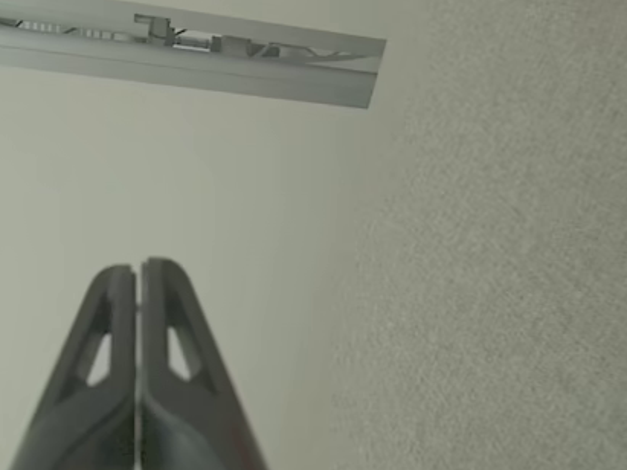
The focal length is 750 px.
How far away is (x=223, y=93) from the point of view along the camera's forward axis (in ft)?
2.483

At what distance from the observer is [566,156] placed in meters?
0.263

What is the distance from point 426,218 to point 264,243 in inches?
19.04

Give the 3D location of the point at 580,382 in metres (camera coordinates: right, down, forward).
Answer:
(0.075, 0.042, 0.241)

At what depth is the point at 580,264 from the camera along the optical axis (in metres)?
0.248

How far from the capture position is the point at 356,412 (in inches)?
15.76

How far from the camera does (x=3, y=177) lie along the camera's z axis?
2.416 feet

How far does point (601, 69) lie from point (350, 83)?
54.1cm

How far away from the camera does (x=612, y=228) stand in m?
0.238

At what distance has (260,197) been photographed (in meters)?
0.805

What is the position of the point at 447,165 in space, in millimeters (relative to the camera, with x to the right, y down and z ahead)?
(55, -30, 345)

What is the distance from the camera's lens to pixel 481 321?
295 millimetres

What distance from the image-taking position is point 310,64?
2.515 feet

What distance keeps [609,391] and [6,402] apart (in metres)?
0.762

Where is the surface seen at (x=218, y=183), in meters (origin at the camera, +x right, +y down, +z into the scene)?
(-0.099, -0.054, 0.790)
